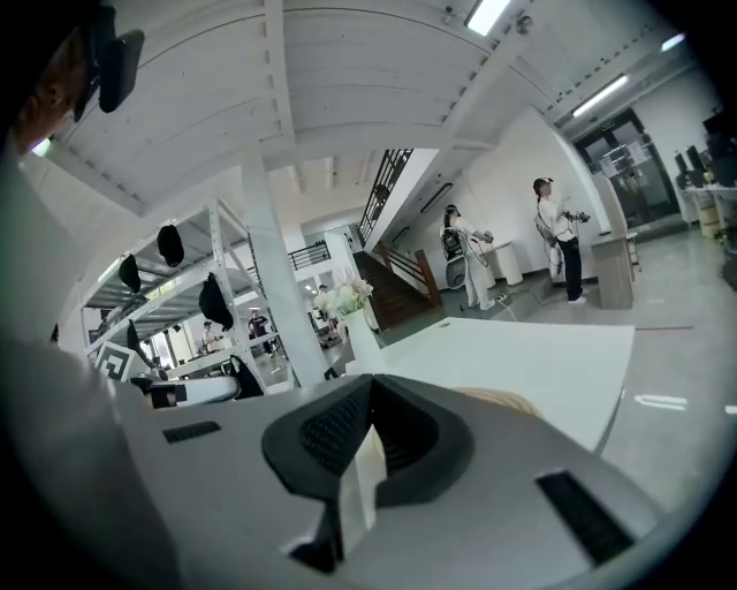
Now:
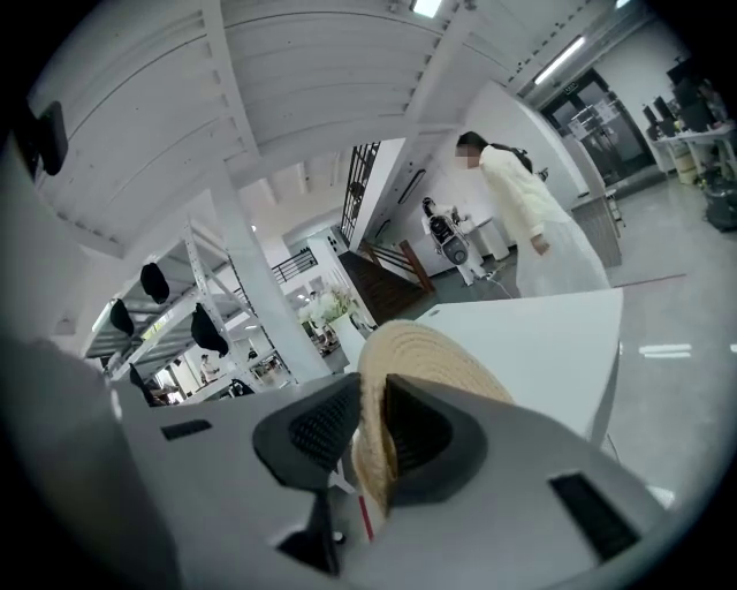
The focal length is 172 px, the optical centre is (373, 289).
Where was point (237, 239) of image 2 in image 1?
[260, 218]
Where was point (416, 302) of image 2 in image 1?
[420, 313]
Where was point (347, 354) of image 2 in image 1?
[355, 352]
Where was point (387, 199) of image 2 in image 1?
[410, 207]
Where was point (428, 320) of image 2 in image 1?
[438, 332]
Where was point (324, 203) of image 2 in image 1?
[347, 200]
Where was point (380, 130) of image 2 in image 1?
[416, 138]
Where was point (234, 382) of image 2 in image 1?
[231, 358]
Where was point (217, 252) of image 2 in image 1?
[237, 228]
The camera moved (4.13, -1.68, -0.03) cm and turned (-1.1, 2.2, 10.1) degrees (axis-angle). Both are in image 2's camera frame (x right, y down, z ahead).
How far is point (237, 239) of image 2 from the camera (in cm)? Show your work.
In image 1: (260, 218)
Lens distortion: too large to triangulate
Estimated depth ≈ 115.3 cm
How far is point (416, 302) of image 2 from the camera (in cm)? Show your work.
In image 1: (420, 313)
Lens distortion: small
With the camera's turn undone = (420, 313) rotated by (1.1, -2.2, -10.1) degrees = (416, 302)
Shift in x = 416 − 416 = 0 px, too small to triangulate
Estimated depth ≈ 357.0 cm
